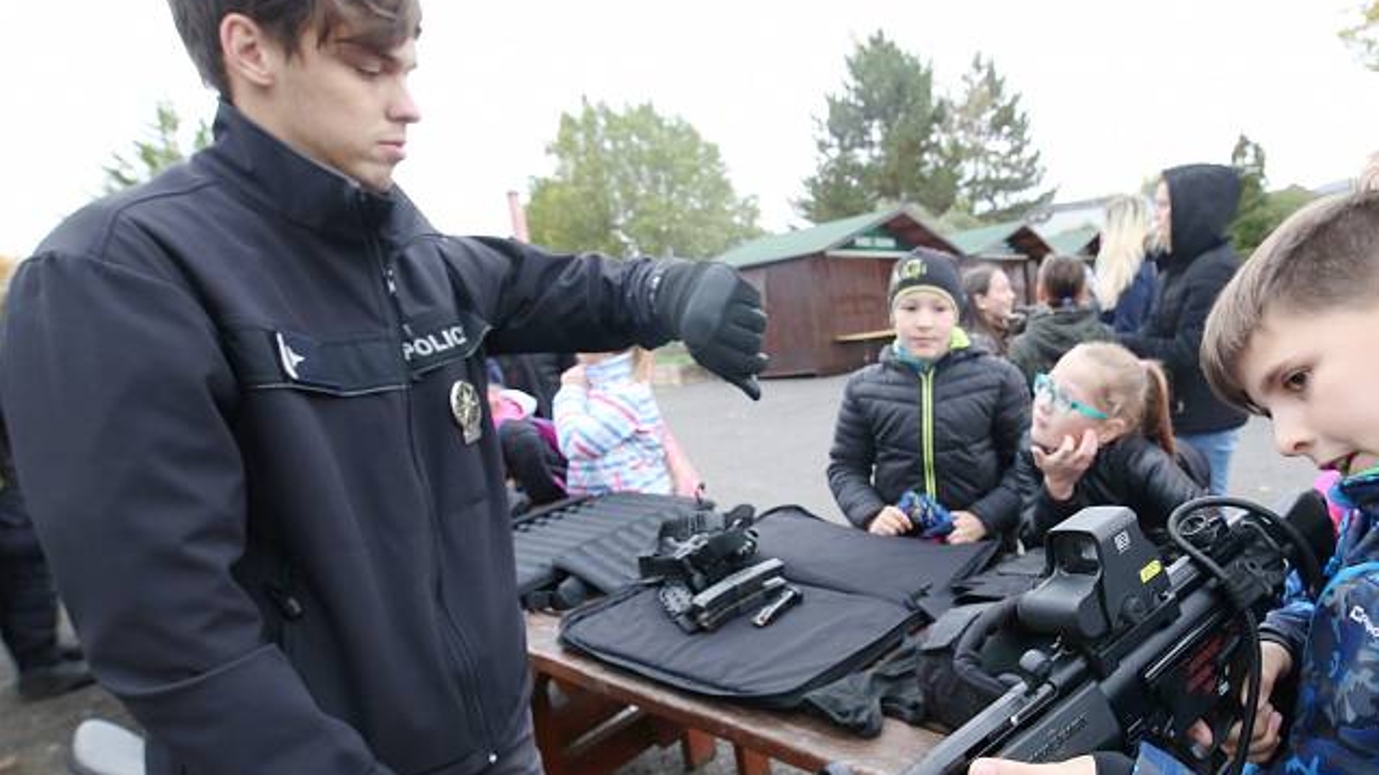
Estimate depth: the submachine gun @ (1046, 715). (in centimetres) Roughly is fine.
about 61 cm
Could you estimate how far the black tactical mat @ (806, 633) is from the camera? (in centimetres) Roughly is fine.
about 117 cm
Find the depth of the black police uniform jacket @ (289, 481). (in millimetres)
about 772 mm
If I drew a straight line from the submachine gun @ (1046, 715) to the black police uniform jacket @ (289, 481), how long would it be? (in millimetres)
about 619 mm
